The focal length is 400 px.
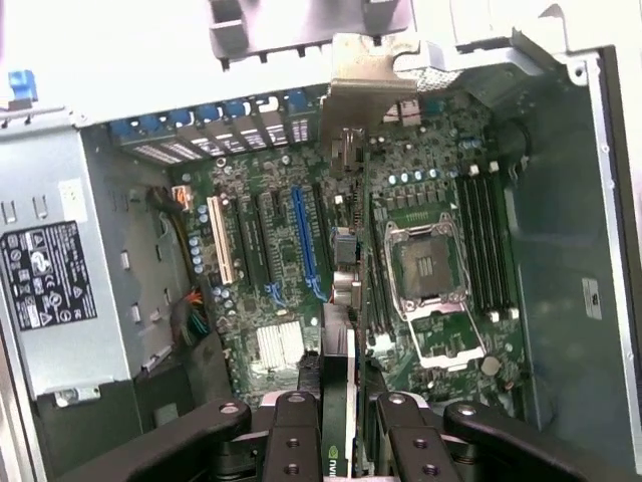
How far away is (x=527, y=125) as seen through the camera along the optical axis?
0.34 m

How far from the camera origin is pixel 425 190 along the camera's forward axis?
0.40 meters

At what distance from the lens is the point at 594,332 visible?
0.961 ft

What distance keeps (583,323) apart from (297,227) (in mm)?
259

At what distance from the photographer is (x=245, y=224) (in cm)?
39.5

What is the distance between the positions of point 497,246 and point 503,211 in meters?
0.04

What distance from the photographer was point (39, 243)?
0.25 m

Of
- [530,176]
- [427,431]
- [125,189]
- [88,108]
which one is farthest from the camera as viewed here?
[530,176]

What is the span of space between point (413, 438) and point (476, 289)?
0.35 meters

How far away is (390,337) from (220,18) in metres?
0.35

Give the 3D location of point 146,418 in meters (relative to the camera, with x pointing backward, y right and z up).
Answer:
(-0.261, -0.115, -0.115)

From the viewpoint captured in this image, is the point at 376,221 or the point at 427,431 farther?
the point at 376,221

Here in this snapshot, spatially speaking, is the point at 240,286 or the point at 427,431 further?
the point at 240,286

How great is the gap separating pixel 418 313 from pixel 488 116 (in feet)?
0.69

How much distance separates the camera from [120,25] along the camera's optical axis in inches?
15.45

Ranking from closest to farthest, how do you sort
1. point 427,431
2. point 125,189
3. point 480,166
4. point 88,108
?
point 427,431
point 88,108
point 125,189
point 480,166

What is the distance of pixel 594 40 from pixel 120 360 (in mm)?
364

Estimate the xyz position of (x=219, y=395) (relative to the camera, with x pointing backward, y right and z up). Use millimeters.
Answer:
(-349, -89, -132)

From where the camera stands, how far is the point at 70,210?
0.814 ft

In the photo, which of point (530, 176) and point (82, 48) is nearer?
point (530, 176)

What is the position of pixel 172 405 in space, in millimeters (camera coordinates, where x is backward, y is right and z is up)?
(-276, -104, -112)

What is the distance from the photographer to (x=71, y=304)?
25.1cm

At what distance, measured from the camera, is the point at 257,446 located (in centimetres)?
9.4
